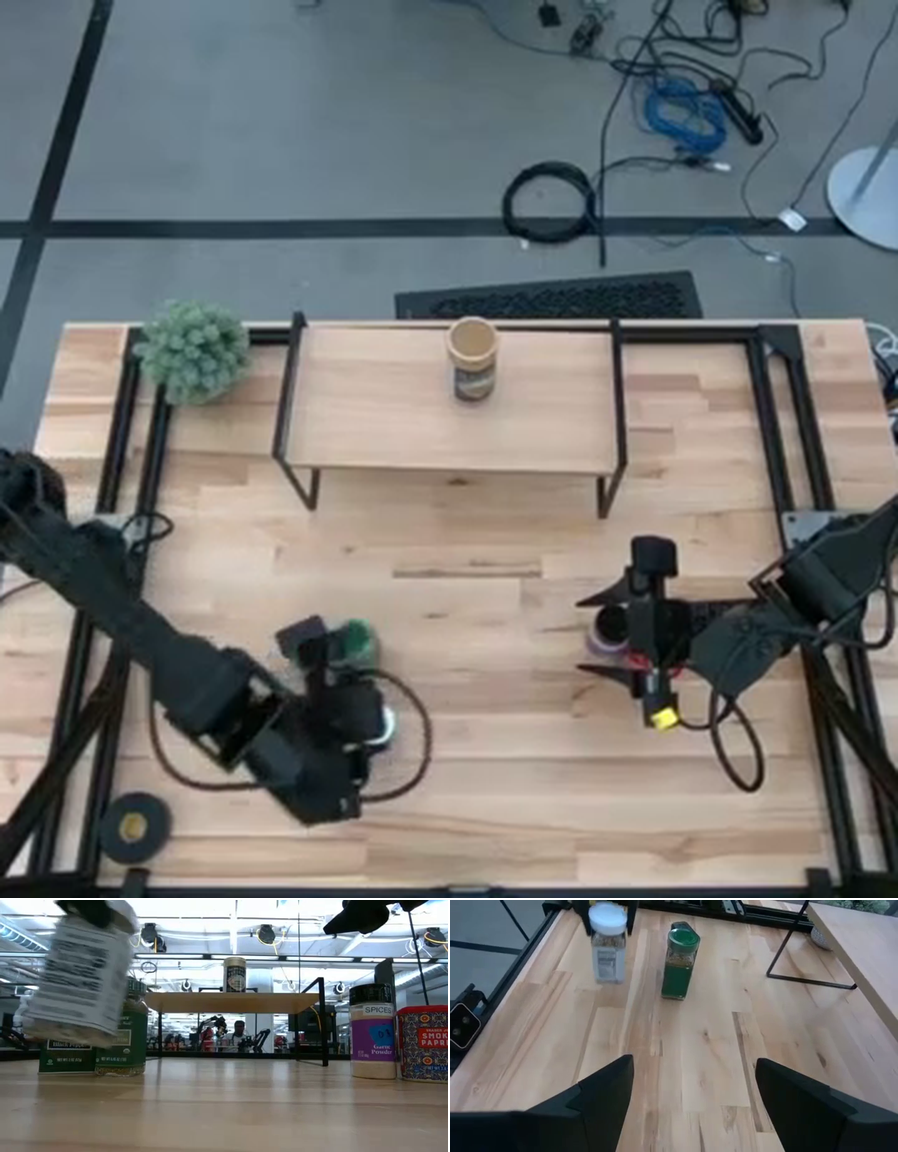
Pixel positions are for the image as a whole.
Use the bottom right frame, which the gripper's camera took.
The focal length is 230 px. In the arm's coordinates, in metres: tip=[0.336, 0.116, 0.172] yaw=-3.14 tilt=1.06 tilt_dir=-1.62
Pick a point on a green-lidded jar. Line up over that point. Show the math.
Green-lidded jar: pixel (679, 961)
Where the gripper would land: (667, 1149)
Error right in the image ≈ 0.005 m
Error up in the image ≈ 0.227 m
Image right, in the arm's axes = (cos(yaw), sin(yaw)) = (cos(-3.14), sin(-3.14)) = (-1.000, -0.002)
Image up, in the arm's axes = (-sin(yaw), cos(yaw)) = (0.002, -1.000)
Move = error right · image right + error up · image up = 0.005 · (-1.000, -0.002) + 0.227 · (0.002, -1.000) = (-0.005, -0.227) m
Goal = tip + move = (0.336, 0.116) + (-0.005, -0.227) = (0.331, -0.111) m
Distance to move = √((-0.005)² + (-0.227)²) = 0.227 m
Lined up already (within 0.02 m)? 0.227 ≥ 0.02, so no
